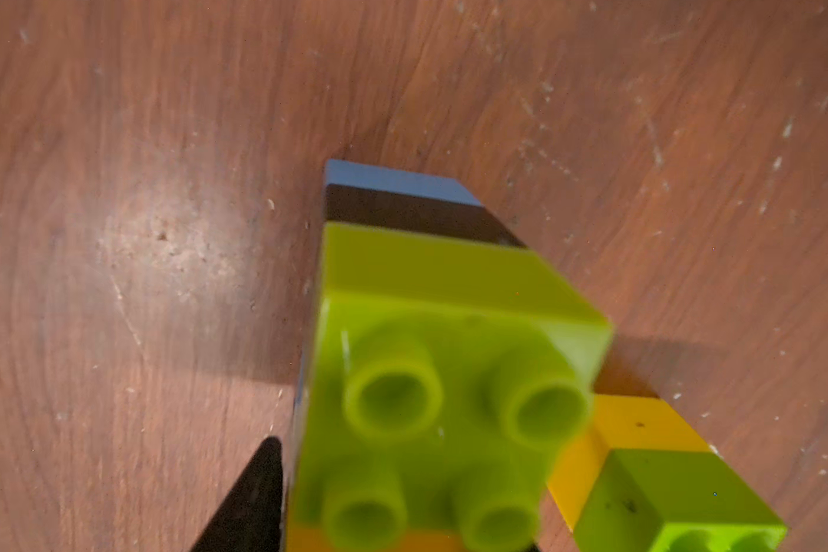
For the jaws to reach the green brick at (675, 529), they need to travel 6.5 centimeters to the right, 0.4 centimeters down and 1.1 centimeters back.
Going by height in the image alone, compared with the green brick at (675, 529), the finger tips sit higher.
